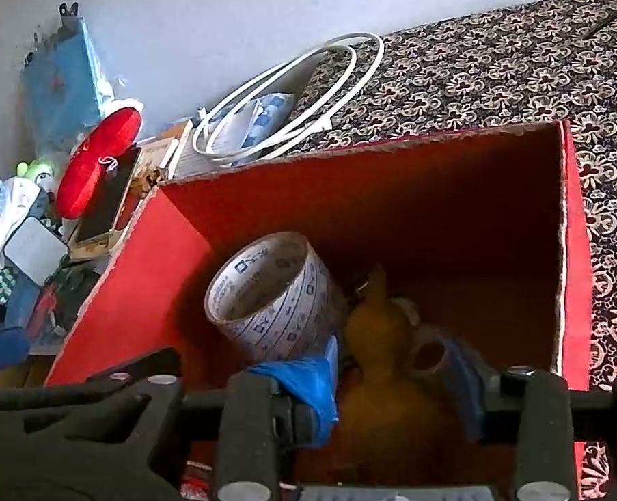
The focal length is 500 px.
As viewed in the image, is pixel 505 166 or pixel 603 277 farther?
pixel 603 277

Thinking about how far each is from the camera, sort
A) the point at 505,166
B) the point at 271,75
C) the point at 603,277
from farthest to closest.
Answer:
the point at 271,75 > the point at 603,277 > the point at 505,166

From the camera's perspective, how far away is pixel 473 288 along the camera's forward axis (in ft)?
1.070

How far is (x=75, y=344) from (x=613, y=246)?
0.361 m

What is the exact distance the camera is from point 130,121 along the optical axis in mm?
737

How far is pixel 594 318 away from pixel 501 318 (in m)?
0.060

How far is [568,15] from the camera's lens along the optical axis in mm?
476

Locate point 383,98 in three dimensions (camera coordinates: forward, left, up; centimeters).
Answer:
(53.7, -8.0, 16.6)

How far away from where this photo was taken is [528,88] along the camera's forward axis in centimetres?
43.3

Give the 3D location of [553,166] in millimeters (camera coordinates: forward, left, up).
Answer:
(232, -122, 42)

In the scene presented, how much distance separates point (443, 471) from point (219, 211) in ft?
0.770

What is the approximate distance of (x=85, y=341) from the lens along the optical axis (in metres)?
0.313

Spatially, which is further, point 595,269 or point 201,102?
point 201,102

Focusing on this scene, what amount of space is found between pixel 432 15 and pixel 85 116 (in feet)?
1.937

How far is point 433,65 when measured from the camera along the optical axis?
1.757 feet

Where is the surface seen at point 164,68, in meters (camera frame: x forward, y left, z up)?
(0.817, 0.258, 0.306)

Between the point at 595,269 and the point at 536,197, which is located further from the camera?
the point at 595,269

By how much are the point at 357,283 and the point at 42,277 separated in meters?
0.443

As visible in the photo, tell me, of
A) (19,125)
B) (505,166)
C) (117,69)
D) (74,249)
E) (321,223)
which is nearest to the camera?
(505,166)

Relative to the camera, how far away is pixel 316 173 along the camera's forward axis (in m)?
0.304

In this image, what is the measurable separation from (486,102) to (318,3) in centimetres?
31.8

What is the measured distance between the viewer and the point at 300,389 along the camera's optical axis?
3.84 inches

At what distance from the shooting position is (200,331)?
0.402m
